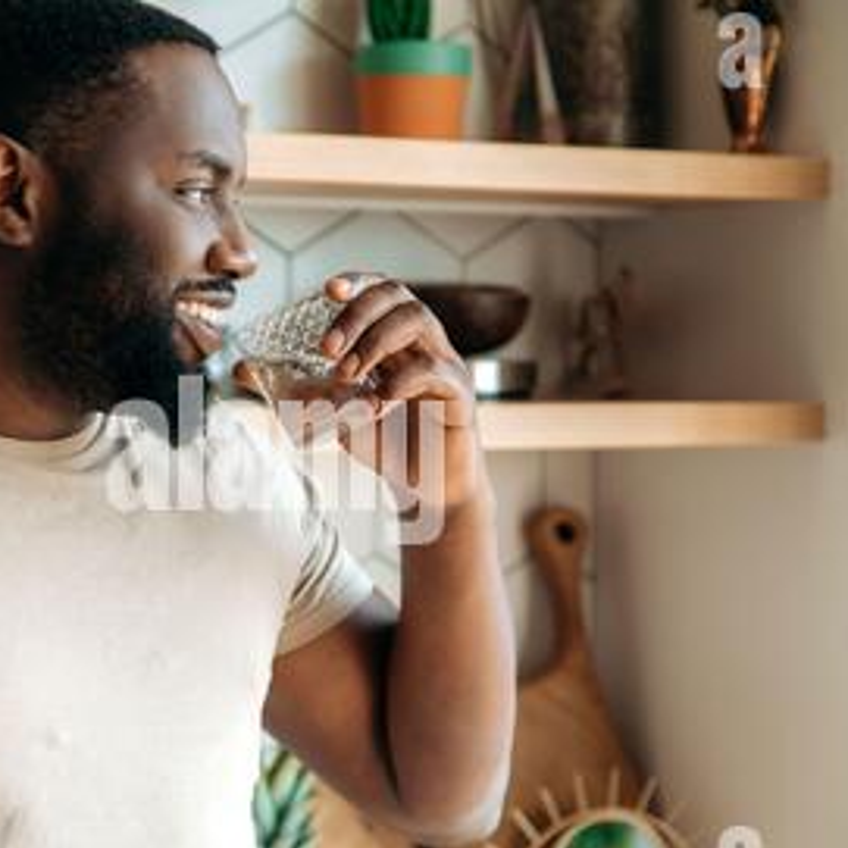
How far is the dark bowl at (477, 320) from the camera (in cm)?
152.8
